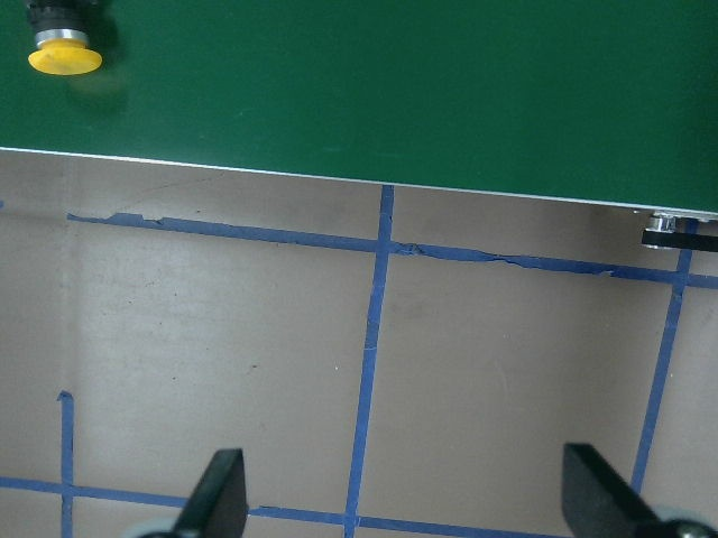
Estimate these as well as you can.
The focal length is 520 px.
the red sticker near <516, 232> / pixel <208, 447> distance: Red sticker not visible
